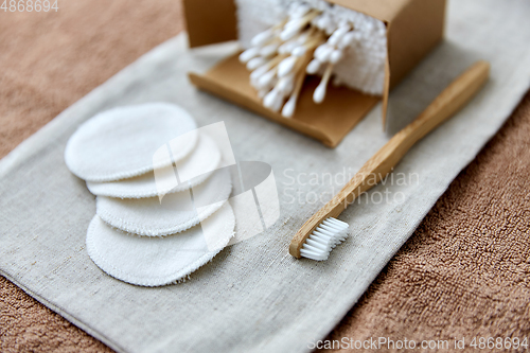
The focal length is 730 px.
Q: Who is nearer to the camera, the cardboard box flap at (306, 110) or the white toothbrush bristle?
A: The white toothbrush bristle
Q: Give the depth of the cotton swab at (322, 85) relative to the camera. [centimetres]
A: 43.1 cm
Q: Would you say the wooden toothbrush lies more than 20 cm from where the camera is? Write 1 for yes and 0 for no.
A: 1
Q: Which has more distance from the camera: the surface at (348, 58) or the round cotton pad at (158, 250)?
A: The surface at (348, 58)
